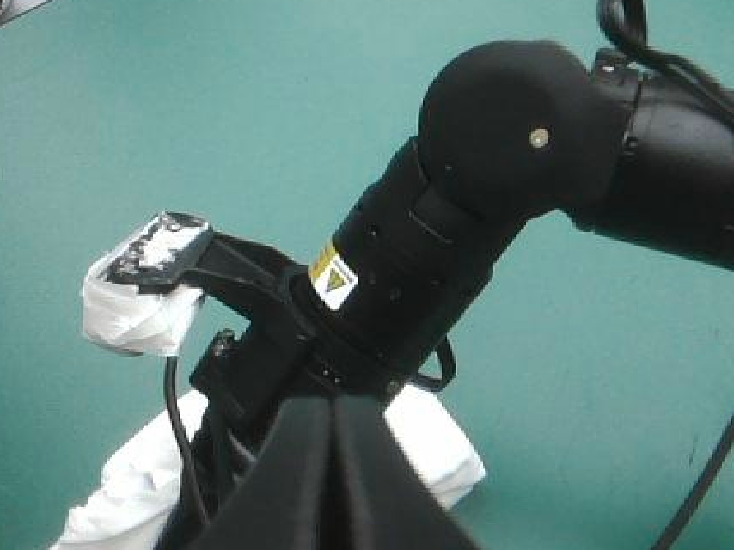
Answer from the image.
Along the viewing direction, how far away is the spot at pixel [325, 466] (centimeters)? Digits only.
9.6
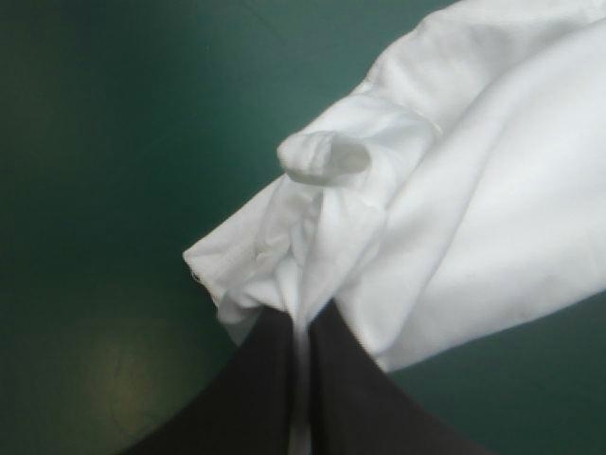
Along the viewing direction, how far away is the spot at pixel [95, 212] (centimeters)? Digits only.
28.3
